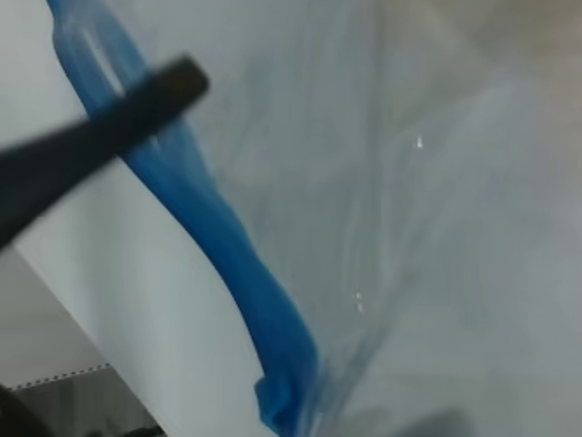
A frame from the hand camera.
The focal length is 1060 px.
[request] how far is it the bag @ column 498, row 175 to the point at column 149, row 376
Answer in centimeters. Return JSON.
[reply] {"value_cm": 30.8}
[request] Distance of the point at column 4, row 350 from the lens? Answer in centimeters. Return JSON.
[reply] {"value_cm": 143.4}
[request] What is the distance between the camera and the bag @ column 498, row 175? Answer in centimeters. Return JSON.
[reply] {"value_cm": 32.2}
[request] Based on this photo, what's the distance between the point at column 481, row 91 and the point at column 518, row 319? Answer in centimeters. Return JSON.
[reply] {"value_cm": 6.9}
